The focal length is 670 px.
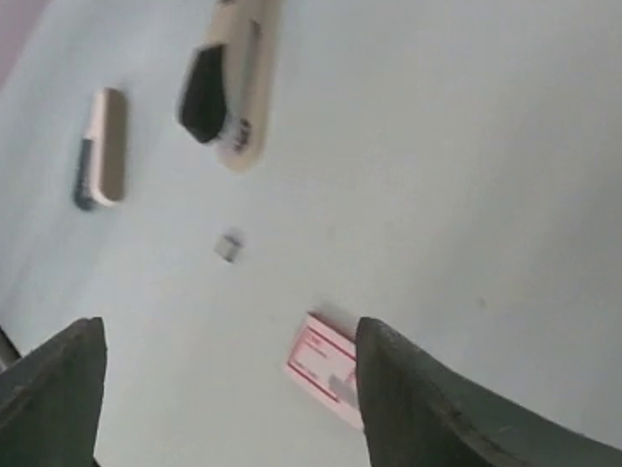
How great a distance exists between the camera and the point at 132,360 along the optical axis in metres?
0.48

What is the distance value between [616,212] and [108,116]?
1.260 feet

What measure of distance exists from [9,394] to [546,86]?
346mm

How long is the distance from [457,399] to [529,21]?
0.35 m

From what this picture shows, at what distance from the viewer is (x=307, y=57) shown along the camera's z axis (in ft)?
1.58

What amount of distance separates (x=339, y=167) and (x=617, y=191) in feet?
0.53

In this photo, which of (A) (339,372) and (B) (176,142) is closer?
(A) (339,372)

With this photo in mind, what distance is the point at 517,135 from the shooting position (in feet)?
1.23

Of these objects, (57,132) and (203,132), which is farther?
(57,132)

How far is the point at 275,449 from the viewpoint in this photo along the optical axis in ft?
1.29

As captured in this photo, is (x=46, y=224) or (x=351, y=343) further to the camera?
(x=46, y=224)

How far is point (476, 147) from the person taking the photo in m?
0.39

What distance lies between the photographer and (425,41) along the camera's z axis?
429 millimetres

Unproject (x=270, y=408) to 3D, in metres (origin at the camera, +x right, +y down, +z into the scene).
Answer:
(-0.025, 0.106, 0.403)

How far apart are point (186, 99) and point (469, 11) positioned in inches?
7.26

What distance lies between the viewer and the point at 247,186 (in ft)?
1.55

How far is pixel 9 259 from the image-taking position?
61.1 cm

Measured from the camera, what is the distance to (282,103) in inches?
18.92

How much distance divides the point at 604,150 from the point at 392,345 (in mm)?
269

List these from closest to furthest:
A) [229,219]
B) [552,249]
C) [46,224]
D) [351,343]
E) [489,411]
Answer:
[489,411], [552,249], [351,343], [229,219], [46,224]

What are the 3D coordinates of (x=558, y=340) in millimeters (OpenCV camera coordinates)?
(117, 51, 332)

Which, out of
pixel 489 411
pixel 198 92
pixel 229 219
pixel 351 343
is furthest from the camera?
pixel 229 219

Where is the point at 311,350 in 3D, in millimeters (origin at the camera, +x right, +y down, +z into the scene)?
(-1, 68, 387)
